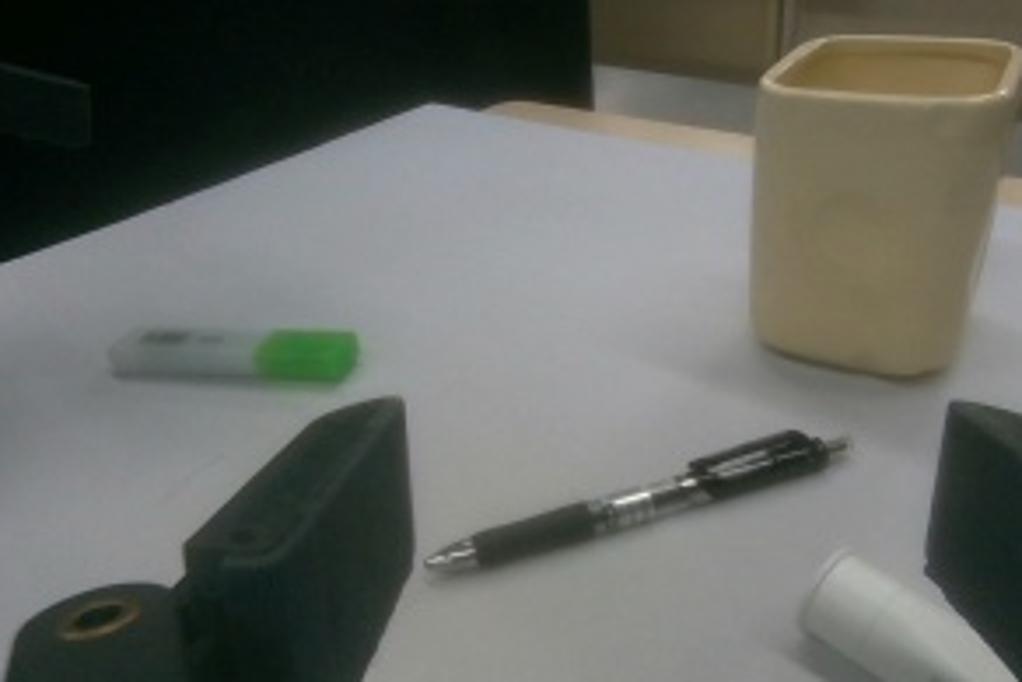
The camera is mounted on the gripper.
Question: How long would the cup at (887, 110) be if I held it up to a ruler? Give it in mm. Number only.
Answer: 132

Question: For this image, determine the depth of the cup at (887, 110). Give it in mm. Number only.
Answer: 241

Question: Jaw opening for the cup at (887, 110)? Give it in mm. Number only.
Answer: 84

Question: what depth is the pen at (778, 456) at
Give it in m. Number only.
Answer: 0.258

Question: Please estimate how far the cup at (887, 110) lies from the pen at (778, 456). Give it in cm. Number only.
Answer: 11.7

